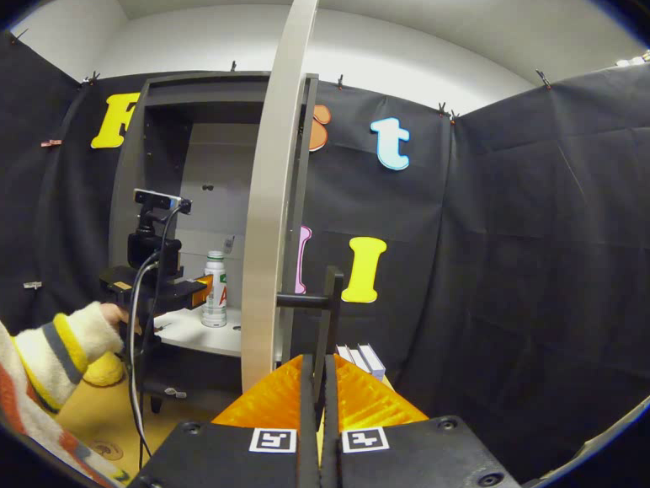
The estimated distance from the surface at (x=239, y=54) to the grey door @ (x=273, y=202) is 127.2 cm.
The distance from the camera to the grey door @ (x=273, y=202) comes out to 10.8 cm.
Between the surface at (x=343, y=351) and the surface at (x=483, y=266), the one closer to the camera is the surface at (x=343, y=351).
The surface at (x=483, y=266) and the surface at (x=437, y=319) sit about 31.5 cm from each other.
